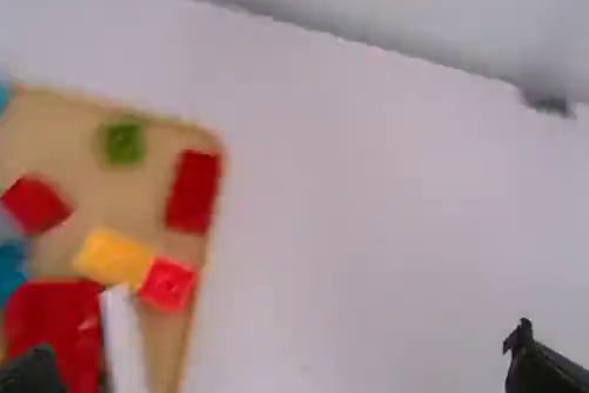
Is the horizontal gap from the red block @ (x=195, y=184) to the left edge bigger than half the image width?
no

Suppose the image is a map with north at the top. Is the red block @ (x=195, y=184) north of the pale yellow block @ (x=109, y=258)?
yes

